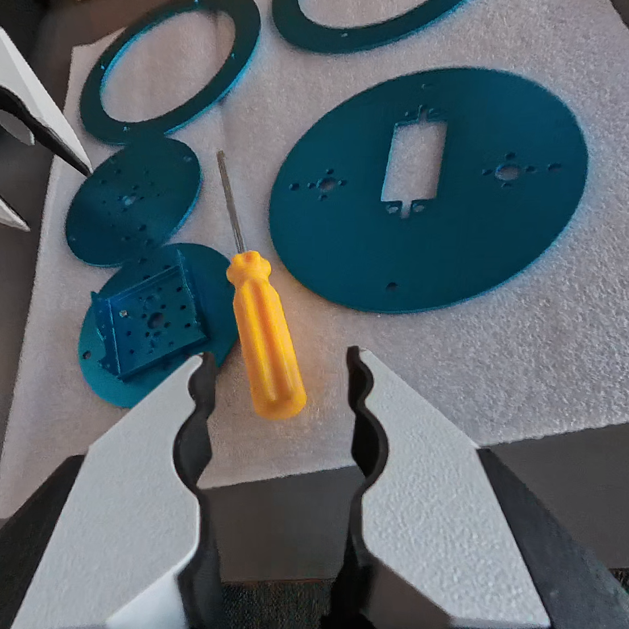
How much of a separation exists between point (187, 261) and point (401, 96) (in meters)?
0.119

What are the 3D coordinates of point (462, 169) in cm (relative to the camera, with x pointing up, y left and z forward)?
(5.3, -5.6, 19.6)

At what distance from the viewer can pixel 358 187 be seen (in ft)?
0.677

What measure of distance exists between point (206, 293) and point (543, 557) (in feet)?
0.531

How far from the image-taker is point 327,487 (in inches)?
5.78

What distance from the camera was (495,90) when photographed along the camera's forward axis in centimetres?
21.1

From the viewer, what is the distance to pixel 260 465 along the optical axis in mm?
155

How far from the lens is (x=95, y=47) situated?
1.107 ft

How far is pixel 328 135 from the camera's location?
227 millimetres

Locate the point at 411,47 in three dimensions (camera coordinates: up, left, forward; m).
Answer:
(0.120, -0.043, 0.243)

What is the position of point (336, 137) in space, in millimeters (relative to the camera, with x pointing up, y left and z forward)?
(76, -8, 225)

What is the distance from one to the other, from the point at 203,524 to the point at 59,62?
388 mm

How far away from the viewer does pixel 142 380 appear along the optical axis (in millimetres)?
185

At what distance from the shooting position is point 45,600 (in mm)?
57

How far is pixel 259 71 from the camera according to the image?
269mm
